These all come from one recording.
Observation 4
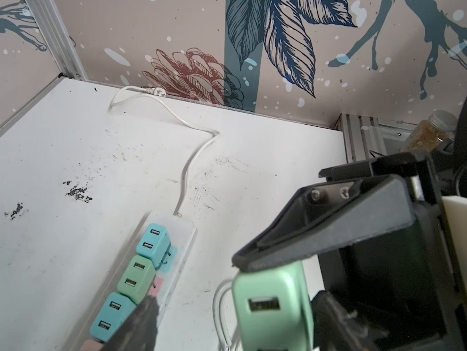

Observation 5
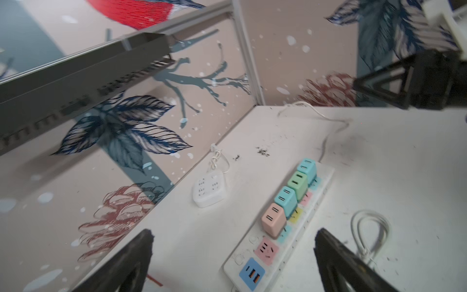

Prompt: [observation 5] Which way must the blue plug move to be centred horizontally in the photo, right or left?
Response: Left

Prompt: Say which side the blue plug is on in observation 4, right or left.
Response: Left

